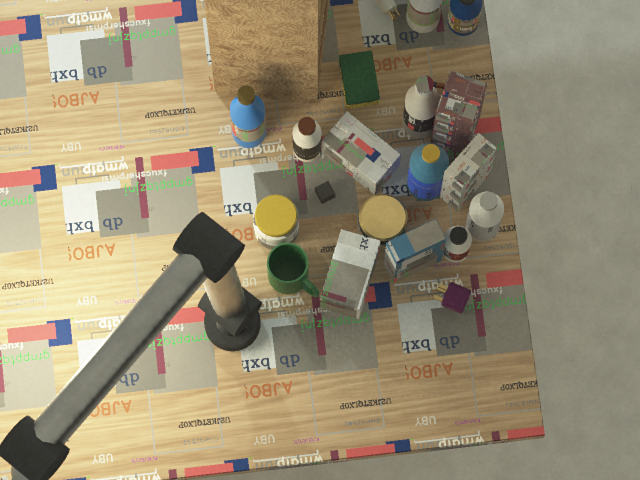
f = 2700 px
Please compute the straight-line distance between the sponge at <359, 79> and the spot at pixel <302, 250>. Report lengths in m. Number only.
0.34
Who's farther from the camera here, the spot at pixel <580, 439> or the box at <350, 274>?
spot at pixel <580, 439>
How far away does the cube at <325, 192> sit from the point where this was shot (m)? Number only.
4.70
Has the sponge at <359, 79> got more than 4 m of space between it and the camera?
Yes
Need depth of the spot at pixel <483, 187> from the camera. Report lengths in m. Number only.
4.73
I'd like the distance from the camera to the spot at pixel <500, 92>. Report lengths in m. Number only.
5.52
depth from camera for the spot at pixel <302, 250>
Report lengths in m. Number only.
4.61
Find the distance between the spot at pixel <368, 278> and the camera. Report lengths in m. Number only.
4.61
